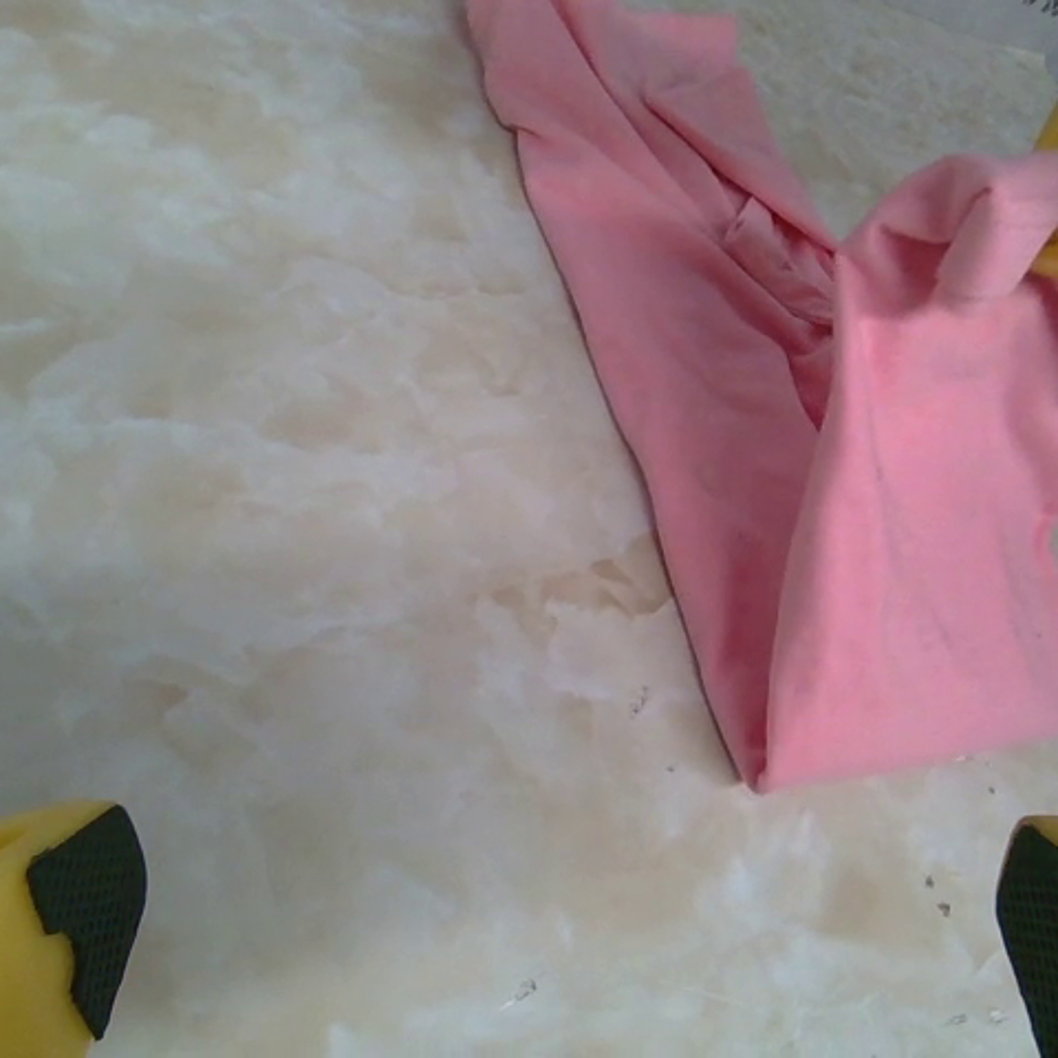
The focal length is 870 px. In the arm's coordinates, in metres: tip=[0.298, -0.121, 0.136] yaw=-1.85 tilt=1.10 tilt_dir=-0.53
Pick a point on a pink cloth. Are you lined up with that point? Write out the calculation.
Pink cloth: pixel (865, 424)
Where the gripper would land if lowered vertically: (318, 976)
Error right in the image ~ 0.105 m
Error up in the image ~ 0.128 m
Image right, in the arm's axes = (cos(yaw), sin(yaw)) = (cos(-1.85), sin(-1.85)) = (-0.276, -0.961)
Image up, in the arm's axes = (-sin(yaw), cos(yaw)) = (0.961, -0.276)
Move = error right * image right + error up * image up = 0.105 * (-0.276, -0.961) + 0.128 * (0.961, -0.276) = (0.094, -0.136) m
New position = tip + move = (0.298, -0.121) + (0.094, -0.136) = (0.392, -0.257) m
Distance to move = sqrt(0.094**2 + (-0.136)**2) = 0.165 m
Lined up (within 0.02 m)? 0.165 >= 0.02, so no
